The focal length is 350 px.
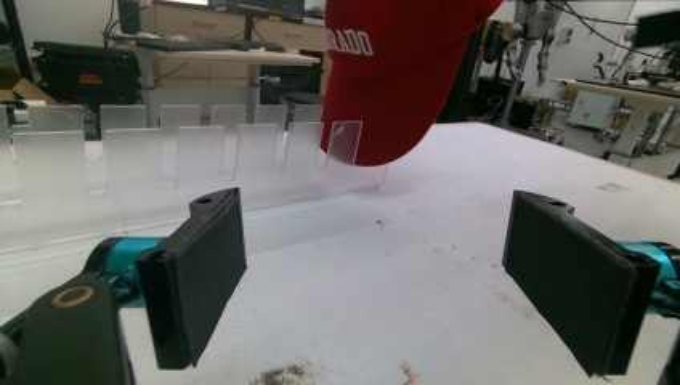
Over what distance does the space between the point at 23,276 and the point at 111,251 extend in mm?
158

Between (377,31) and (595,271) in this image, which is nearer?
(595,271)

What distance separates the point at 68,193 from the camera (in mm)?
197

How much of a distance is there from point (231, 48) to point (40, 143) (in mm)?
1600

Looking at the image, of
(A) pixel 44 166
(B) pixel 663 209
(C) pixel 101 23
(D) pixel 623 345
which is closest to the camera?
(D) pixel 623 345

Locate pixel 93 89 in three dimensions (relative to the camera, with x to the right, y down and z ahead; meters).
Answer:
(-1.582, -0.665, 2.218)

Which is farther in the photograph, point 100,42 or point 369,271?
point 100,42

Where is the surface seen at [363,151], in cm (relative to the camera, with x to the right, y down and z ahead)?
(2.0, -3.6, 30.6)

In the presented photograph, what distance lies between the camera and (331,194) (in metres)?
0.311

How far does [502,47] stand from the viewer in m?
3.362

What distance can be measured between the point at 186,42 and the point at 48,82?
1408mm

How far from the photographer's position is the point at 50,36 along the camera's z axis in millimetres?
2339

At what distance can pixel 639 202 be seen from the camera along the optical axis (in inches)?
15.69

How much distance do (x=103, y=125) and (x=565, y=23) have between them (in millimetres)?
4439

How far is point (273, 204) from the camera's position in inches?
11.05

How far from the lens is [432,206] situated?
0.319 meters

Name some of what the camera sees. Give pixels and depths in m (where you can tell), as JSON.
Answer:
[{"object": "red cap", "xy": [401, 72], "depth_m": 0.271}, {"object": "clear slotted rack", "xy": [185, 161]}]

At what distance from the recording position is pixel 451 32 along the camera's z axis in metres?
0.250
